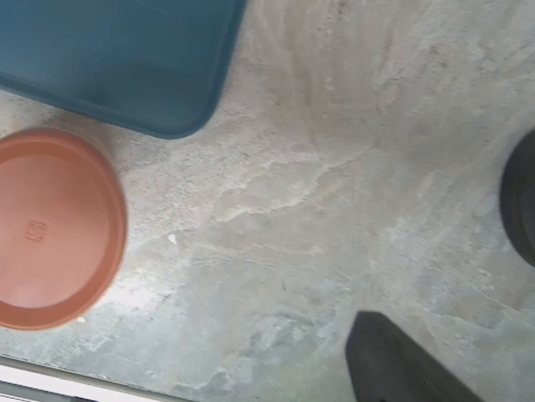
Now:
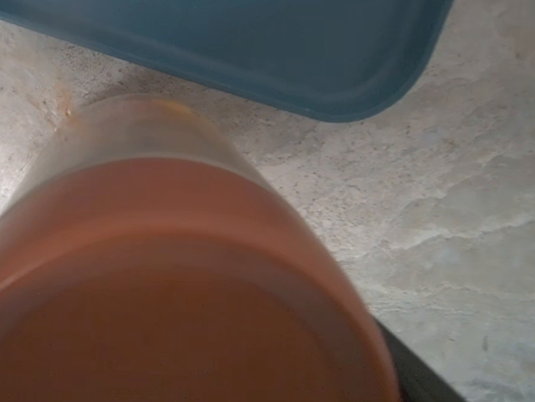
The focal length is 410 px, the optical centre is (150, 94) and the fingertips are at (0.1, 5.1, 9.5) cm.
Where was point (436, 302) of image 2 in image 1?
[249, 256]
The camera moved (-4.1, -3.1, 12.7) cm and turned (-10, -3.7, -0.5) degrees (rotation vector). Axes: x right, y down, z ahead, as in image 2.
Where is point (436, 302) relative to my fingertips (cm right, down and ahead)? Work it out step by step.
Match in image 1: (249, 256)
Lens distortion: small
Corrected for the turn = (249, 256) rotated by (10, 3.7, 0.5) degrees = (271, 181)
Shift in x = 271 - 436 = -165 px
Pixels from centre = 271 - 150 = 121 px
Depth = (focal length × move right - pixels from centre × move ahead) / shift = (410 × (-4.1) - 121 × 12.7) / (-165) = (-1681 - 1536.7) / (-165) = -3217.7 / (-165) = 19.5 cm
Right of the camera ≈ 13.7 cm
Down from the camera ≈ 9.2 cm
Offset = (right, down, depth) - fingertips = (13.7, 9.2, 19.5) - (0.1, 5.1, 9.5) = (13.6, 4.1, 10.0) cm
Would the fingertips close on that exact spot? no
